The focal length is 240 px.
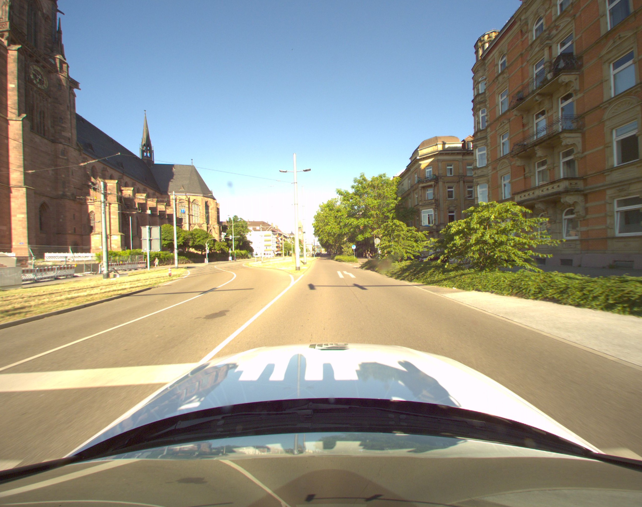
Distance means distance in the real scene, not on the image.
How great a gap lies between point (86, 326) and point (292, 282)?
7.95 metres

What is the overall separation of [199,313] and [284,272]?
12.8m

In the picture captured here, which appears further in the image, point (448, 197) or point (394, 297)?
point (448, 197)

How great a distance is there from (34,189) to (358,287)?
171 ft

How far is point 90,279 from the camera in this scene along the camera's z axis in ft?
69.3

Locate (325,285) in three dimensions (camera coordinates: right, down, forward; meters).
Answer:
(0.00, 1.59, 11.65)

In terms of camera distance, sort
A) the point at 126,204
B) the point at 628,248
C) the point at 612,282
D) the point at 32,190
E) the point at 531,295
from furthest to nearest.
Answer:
1. the point at 126,204
2. the point at 32,190
3. the point at 628,248
4. the point at 531,295
5. the point at 612,282

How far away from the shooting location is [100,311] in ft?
26.0

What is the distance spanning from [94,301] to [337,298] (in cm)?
941

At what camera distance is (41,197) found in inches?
1443

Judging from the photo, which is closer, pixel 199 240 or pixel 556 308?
pixel 556 308

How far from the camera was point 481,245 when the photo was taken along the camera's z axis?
958cm

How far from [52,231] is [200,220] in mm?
38267

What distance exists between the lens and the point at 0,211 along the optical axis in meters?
31.0

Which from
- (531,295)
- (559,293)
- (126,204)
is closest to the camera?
(559,293)

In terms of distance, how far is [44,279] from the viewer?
19.9 meters

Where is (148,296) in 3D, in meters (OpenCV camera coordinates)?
(-7.73, 1.93, 10.50)

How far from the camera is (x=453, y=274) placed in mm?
10340

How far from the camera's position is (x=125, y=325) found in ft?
19.2

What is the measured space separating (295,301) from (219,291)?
5102mm

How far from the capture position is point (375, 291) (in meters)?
9.80

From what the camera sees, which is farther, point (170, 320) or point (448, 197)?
point (448, 197)

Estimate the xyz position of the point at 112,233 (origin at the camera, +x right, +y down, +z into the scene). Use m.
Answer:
(-38.66, -3.38, 43.62)
